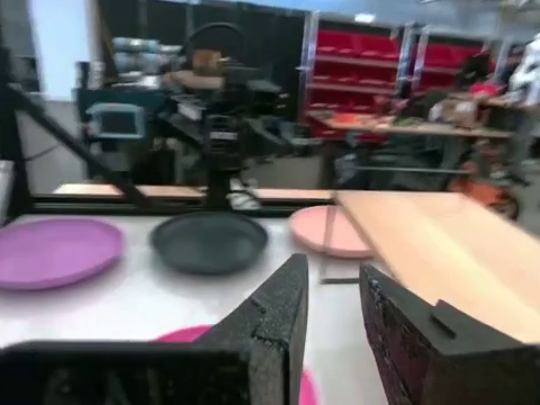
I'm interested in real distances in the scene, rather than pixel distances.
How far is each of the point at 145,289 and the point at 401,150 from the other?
3.181m

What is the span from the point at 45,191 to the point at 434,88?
11.389 feet

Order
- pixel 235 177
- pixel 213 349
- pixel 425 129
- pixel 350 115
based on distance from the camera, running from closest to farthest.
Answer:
pixel 213 349 < pixel 235 177 < pixel 425 129 < pixel 350 115

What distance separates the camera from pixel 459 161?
10.473 ft

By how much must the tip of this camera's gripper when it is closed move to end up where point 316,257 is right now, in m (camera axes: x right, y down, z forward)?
(0.060, 0.070, 0.486)

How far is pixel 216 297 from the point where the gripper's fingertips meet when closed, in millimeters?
400

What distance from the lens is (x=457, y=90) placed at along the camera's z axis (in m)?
3.501

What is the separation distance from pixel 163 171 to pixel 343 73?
198.7 cm

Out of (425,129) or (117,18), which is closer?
(425,129)

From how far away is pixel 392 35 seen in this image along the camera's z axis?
3461 millimetres

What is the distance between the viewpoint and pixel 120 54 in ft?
7.775

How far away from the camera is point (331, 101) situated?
362.6 cm

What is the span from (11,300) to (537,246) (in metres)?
0.594

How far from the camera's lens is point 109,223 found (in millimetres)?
660

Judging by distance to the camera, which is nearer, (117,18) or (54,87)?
(117,18)

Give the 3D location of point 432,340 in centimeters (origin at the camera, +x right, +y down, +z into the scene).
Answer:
(2.7, 2.3, 5.8)

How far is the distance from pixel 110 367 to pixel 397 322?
55 mm

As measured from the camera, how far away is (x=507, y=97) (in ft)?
9.715

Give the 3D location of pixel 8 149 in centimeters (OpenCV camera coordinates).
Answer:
(-43.4, -8.9, 63.0)

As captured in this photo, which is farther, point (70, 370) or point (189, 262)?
point (189, 262)

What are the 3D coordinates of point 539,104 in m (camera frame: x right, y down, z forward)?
(2.205, -0.807, 2.819)

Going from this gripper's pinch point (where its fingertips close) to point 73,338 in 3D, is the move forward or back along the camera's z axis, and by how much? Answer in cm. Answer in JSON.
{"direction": "forward", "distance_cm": 29.7}

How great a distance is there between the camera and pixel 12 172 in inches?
25.40

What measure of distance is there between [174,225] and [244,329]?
583 mm

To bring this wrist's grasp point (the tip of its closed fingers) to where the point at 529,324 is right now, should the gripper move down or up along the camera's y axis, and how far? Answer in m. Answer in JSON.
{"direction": "down", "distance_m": 0.067}

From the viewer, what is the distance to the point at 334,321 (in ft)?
1.483

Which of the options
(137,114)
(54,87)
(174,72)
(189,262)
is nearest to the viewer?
(189,262)
